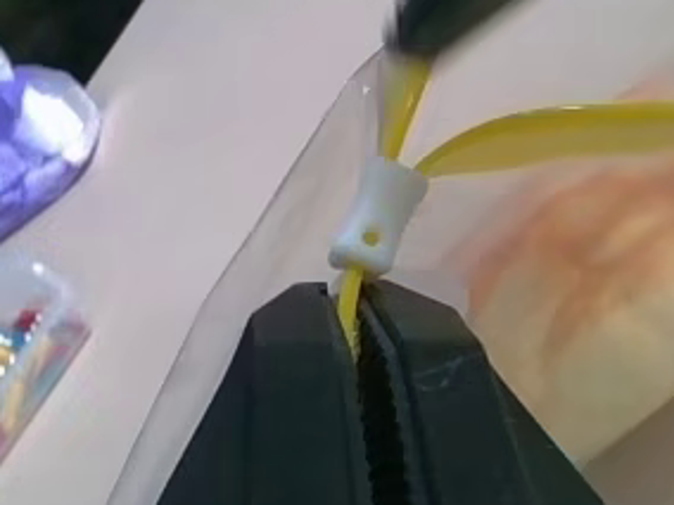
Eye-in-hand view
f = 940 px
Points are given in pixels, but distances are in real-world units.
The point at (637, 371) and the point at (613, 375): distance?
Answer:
0.5 cm
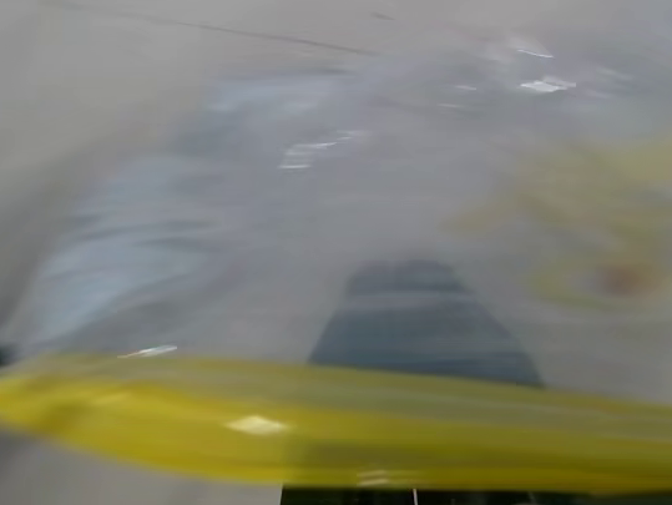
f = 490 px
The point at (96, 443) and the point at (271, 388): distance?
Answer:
5.2 cm
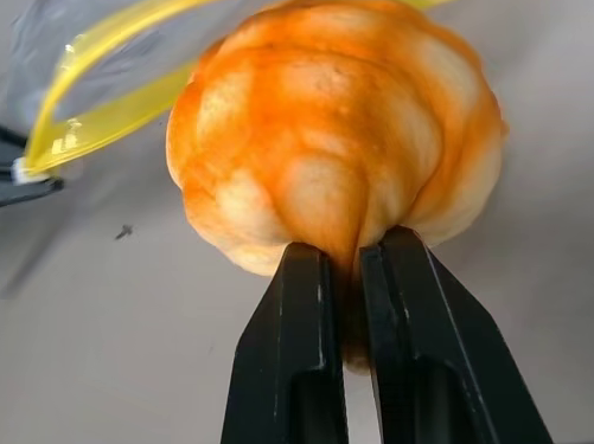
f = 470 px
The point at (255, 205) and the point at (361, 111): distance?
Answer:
2.4 cm
